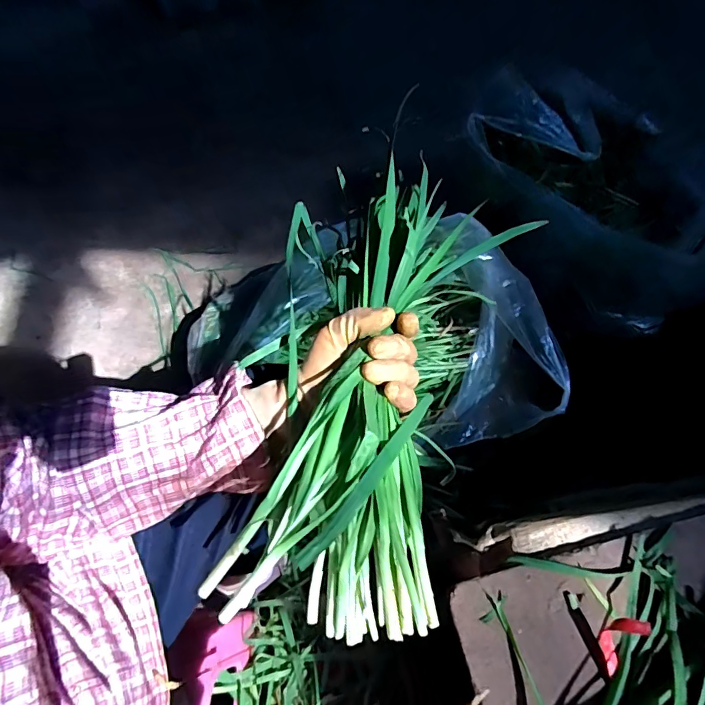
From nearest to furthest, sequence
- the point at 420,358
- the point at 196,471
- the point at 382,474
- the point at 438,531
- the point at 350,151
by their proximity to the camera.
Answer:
the point at 382,474 < the point at 196,471 < the point at 438,531 < the point at 420,358 < the point at 350,151

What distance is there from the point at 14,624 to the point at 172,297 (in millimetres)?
868

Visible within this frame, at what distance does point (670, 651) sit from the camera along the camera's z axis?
0.367 meters

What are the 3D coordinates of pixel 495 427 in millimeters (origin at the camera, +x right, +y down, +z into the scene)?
(237, 125, 731)

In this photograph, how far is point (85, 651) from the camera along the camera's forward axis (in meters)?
0.324

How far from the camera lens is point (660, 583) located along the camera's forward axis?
0.405 meters

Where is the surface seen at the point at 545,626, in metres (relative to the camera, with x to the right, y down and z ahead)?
(0.173, 0.245, 0.391)

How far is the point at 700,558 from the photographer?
42.0 cm

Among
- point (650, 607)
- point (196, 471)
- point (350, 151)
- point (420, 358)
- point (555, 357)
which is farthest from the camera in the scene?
point (350, 151)

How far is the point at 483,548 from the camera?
455mm

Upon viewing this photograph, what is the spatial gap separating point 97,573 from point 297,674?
39.0 centimetres

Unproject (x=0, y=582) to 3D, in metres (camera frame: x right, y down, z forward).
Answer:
(-0.191, 0.125, 0.241)

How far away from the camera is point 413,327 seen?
35.1 centimetres

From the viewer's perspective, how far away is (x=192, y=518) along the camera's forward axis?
1.289 ft

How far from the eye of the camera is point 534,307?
0.622 metres

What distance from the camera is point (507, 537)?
0.452 metres

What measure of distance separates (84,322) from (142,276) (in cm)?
16.4

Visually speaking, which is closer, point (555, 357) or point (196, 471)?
point (196, 471)

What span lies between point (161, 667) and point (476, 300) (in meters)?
0.624

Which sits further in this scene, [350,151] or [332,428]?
[350,151]

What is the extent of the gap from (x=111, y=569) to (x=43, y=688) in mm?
89

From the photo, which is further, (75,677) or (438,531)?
(438,531)

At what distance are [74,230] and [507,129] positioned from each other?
1106 millimetres
